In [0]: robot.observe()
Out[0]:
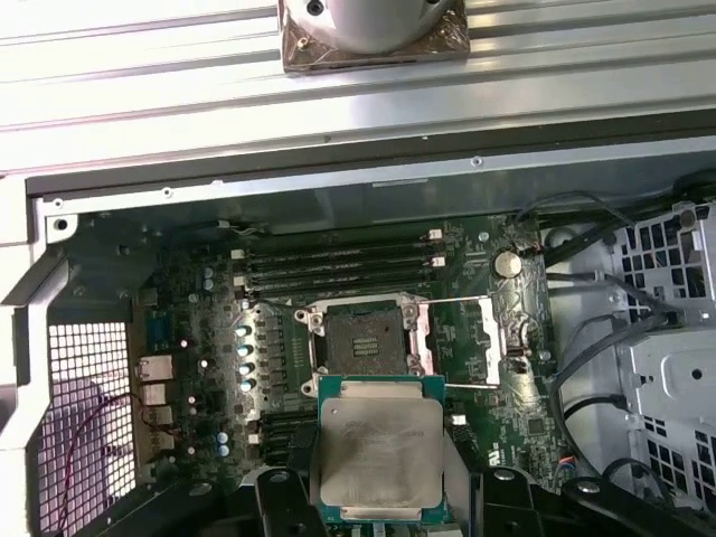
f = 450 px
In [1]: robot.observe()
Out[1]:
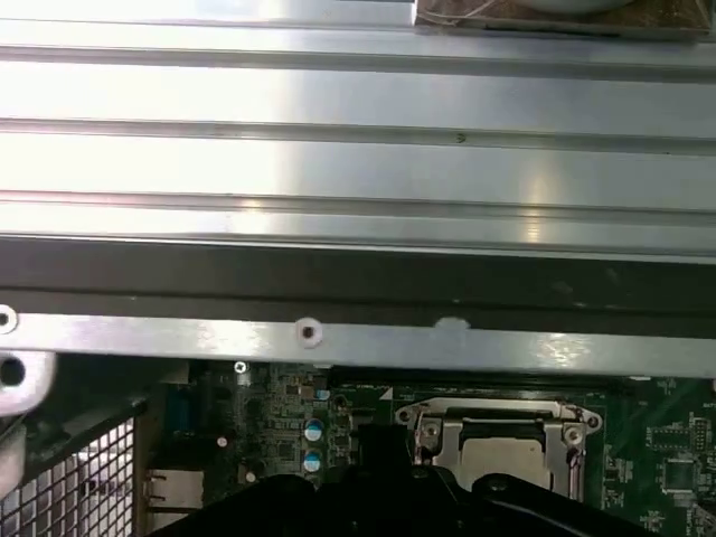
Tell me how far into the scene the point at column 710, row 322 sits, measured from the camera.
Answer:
about 7.1 cm
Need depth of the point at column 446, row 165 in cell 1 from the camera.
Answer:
about 24.6 cm
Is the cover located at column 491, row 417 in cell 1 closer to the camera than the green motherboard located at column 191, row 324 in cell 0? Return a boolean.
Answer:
true
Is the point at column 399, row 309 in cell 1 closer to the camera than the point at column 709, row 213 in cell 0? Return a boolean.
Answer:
true
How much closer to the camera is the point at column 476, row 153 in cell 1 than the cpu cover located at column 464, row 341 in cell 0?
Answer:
9.1 cm
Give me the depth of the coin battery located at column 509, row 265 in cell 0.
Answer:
about 33.5 cm
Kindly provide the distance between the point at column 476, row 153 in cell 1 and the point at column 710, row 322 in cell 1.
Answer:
about 19.0 cm
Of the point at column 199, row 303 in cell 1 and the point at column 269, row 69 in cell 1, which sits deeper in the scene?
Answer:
the point at column 269, row 69 in cell 1
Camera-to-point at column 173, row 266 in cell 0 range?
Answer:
about 34.5 cm
